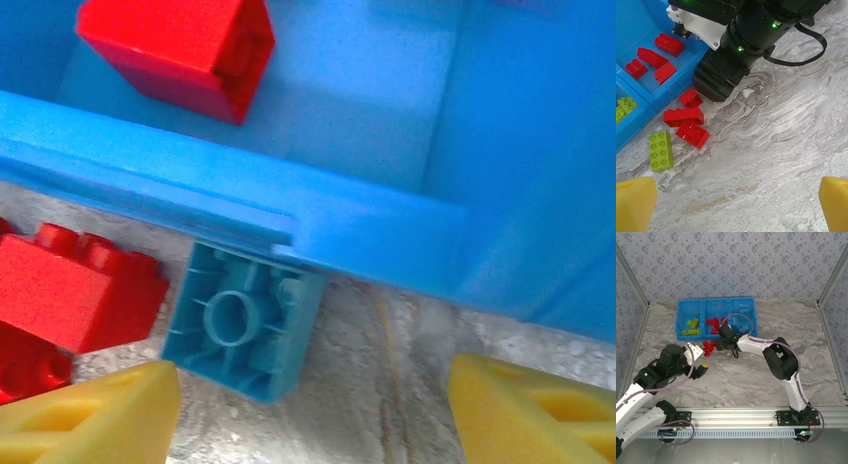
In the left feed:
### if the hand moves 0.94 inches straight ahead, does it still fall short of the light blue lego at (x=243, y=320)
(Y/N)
N

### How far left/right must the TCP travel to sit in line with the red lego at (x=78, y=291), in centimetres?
6 centimetres left to line up with the red lego at (x=78, y=291).

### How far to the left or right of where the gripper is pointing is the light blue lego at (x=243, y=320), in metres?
About 0.02 metres left.

